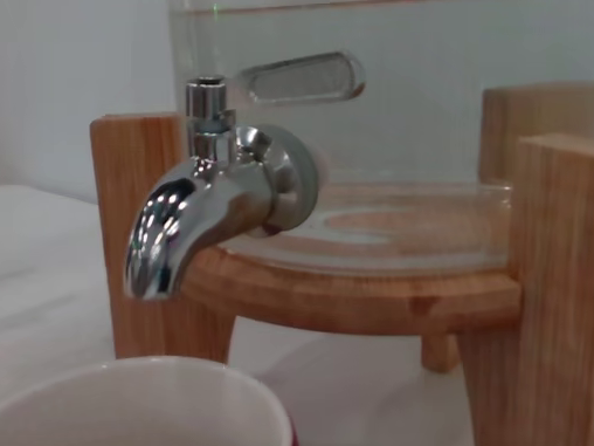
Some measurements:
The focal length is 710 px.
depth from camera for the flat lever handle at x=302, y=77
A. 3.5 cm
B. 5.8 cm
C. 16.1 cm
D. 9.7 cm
C.
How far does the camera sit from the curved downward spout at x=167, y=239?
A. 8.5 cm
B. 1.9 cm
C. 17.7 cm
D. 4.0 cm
C.
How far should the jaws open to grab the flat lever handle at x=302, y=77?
1.0 cm
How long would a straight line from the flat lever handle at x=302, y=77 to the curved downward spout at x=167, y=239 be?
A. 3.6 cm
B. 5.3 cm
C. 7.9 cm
B.
